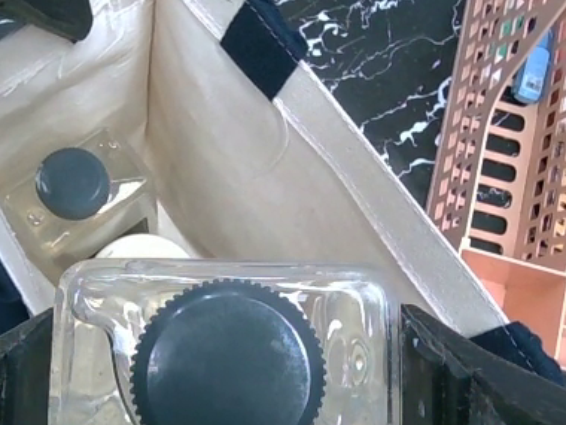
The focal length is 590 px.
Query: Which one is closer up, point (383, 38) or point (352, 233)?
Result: point (352, 233)
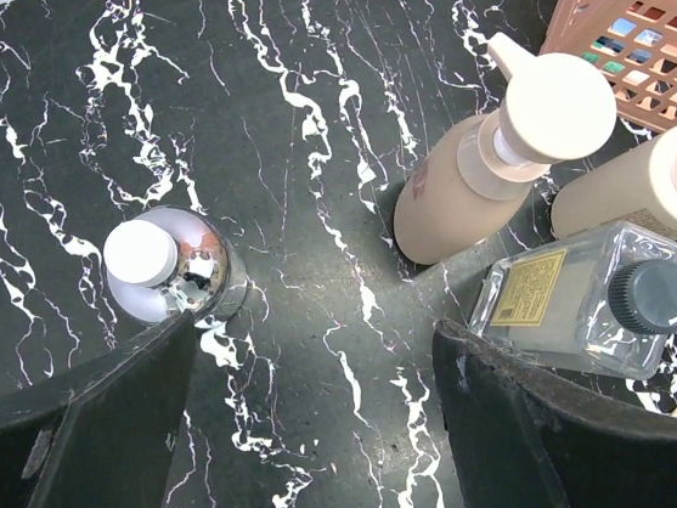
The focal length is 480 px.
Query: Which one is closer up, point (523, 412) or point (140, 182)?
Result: point (523, 412)
